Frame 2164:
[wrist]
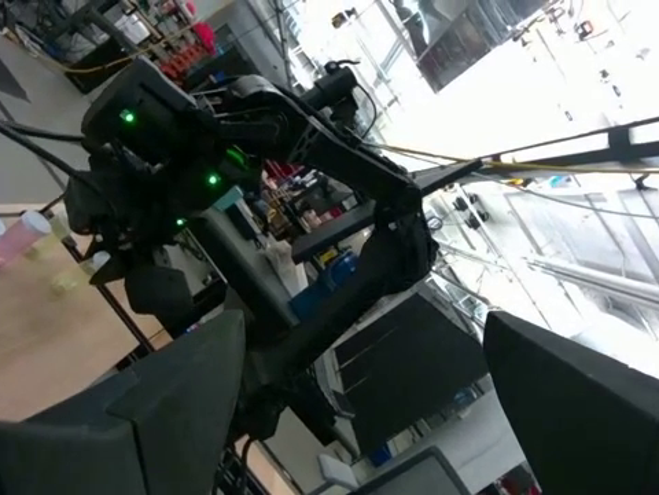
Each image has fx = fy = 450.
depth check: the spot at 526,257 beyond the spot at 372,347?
no
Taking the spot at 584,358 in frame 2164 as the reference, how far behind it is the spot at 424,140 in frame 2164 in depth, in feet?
14.8
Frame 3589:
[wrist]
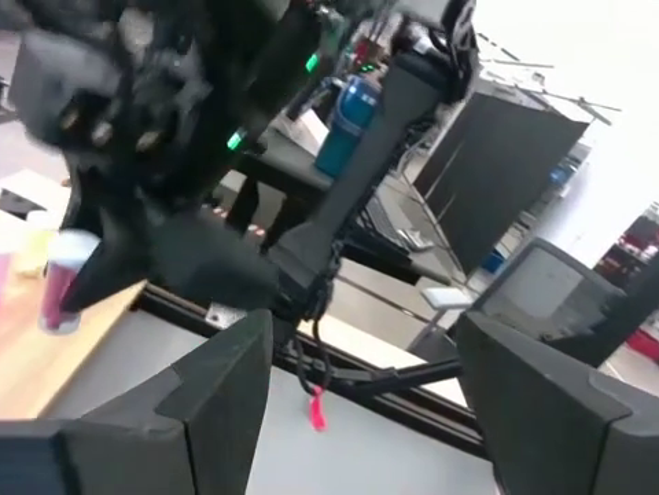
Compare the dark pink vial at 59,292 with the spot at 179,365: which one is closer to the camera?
spot at 179,365
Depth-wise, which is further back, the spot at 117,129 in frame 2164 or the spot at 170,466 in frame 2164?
spot at 117,129 in frame 2164
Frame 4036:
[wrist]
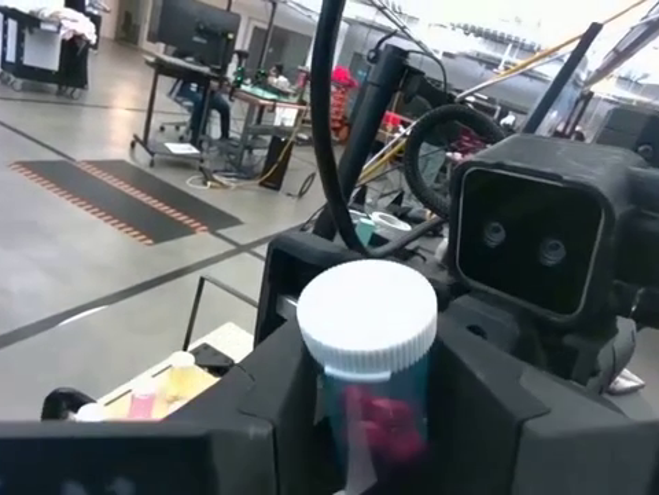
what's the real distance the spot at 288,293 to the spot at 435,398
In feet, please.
0.4
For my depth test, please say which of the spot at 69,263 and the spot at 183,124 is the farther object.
spot at 183,124
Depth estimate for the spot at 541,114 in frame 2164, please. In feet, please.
10.7
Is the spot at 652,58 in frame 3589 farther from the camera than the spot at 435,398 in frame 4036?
yes
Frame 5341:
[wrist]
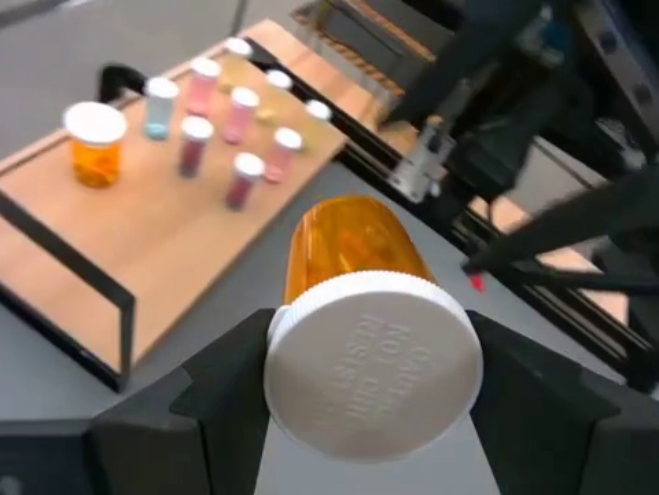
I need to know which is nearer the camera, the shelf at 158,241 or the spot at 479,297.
shelf at 158,241
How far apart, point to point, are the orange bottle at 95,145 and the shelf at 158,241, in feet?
0.3
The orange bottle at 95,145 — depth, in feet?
1.2
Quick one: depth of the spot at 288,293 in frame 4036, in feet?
0.6
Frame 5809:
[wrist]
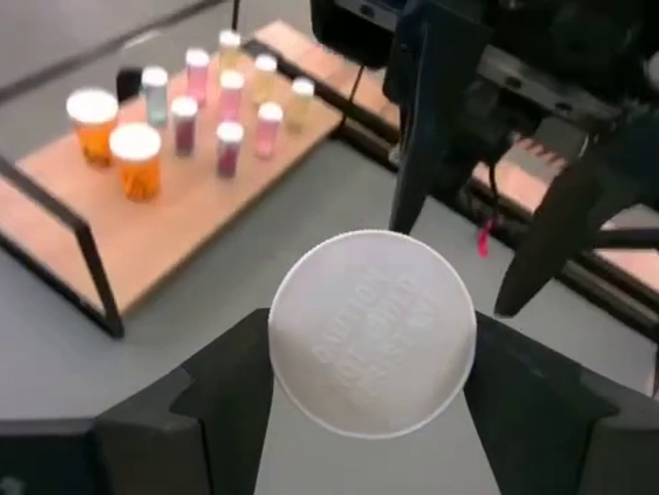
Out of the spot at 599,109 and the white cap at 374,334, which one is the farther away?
spot at 599,109
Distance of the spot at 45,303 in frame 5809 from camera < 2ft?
yes
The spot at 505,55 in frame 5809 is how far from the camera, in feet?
0.5
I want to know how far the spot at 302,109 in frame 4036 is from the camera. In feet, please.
16.3
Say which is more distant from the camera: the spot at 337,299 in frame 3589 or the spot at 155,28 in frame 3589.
spot at 337,299 in frame 3589
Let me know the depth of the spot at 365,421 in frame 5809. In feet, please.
0.3
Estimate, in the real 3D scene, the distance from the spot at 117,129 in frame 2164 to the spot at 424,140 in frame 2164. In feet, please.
14.8
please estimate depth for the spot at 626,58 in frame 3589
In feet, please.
12.8
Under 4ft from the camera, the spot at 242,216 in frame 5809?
yes
